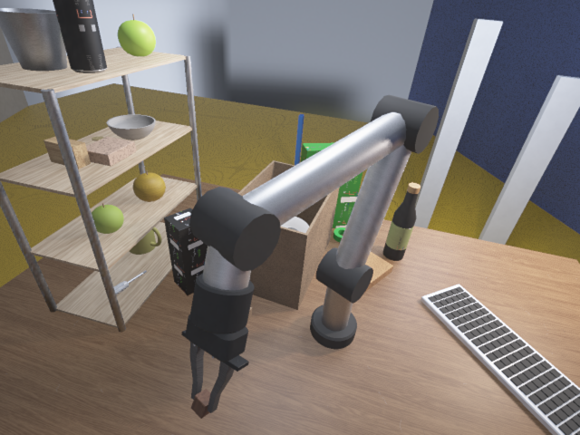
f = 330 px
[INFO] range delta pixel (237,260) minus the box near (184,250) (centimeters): -35.1
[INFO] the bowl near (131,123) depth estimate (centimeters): 76.6
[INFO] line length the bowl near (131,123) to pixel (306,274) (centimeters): 53.1
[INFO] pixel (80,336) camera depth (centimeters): 68.7
